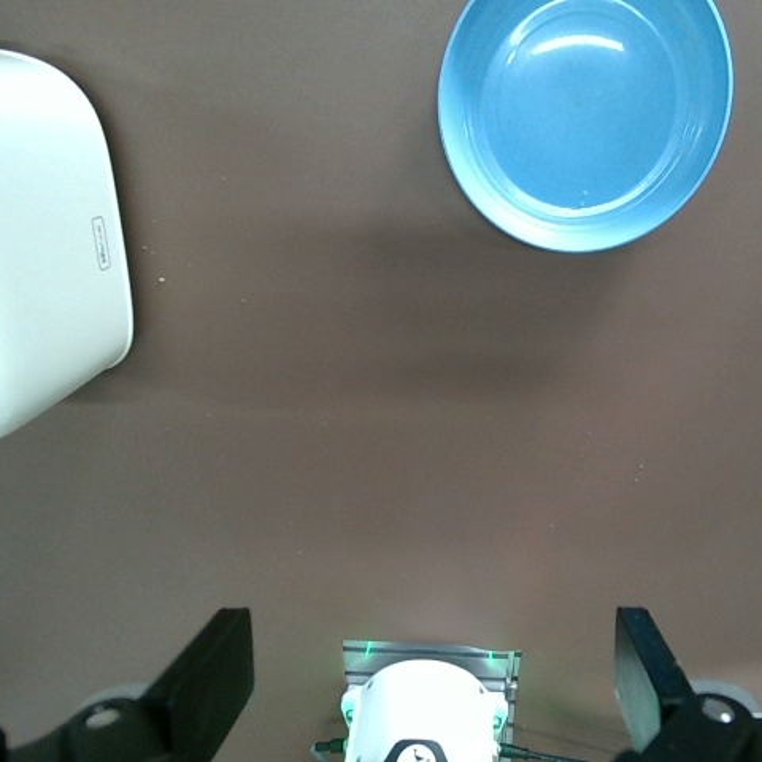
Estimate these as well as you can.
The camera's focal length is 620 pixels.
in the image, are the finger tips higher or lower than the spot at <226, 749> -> Higher
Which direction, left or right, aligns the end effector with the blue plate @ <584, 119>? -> Right
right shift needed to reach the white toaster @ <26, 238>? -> Nope
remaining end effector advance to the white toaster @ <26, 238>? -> Approx. 211 millimeters
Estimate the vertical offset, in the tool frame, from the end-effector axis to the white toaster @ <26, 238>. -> Up 133 millimeters
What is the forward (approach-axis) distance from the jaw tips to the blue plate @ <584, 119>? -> Approx. 292 millimeters
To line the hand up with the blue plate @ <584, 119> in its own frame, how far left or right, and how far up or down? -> Right 87 millimeters, up 228 millimeters
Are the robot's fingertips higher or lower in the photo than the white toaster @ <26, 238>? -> Lower
